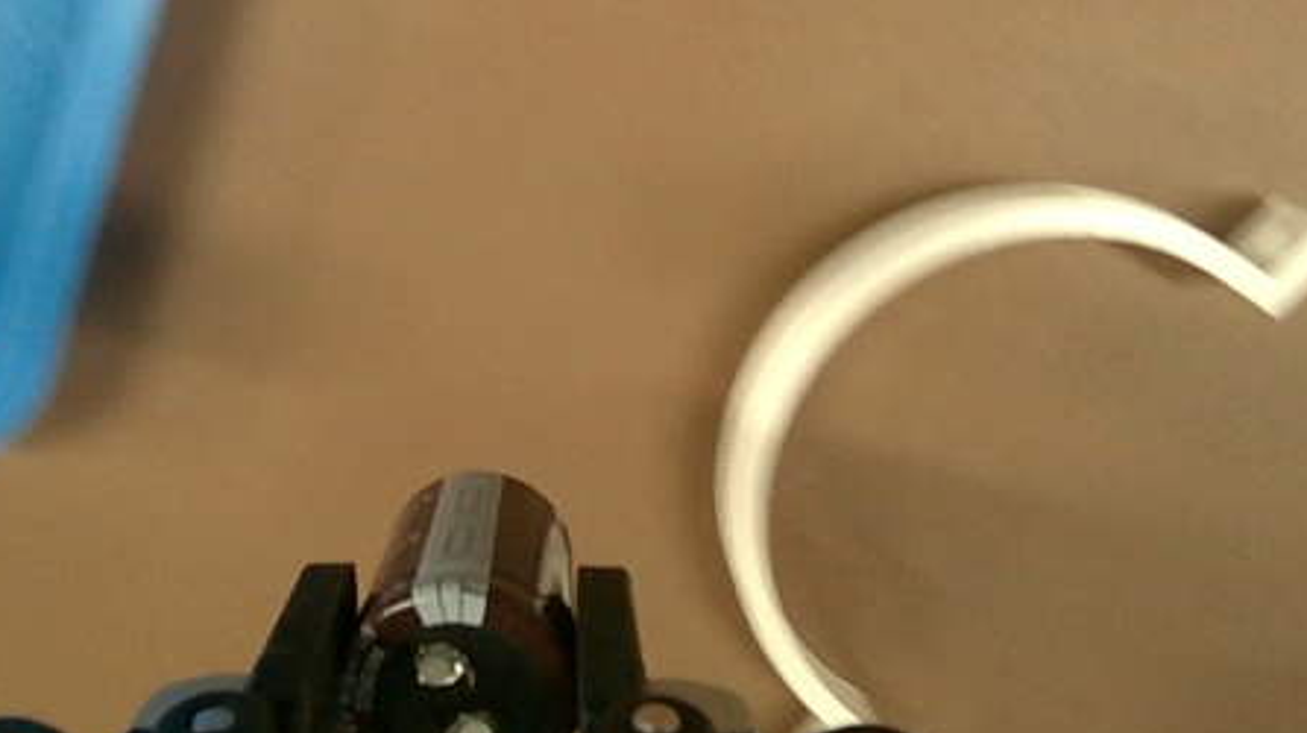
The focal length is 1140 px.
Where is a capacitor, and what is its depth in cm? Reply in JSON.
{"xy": [461, 664], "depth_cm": 13.9}
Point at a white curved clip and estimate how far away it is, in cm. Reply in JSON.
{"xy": [1276, 259], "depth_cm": 27.1}
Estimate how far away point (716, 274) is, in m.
0.303
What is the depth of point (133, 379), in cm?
31.6
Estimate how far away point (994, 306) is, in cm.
30.0
